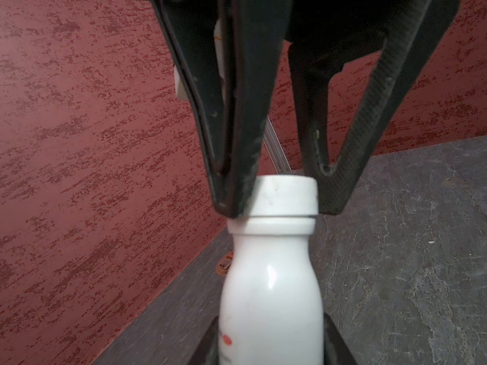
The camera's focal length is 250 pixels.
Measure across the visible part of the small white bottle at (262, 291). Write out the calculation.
Real span ≈ 2.9 cm
Endpoints: (222, 291), (319, 291)
Apparent span = 319 - 222 = 97 px
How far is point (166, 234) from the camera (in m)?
0.53
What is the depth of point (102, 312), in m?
0.43
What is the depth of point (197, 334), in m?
0.34
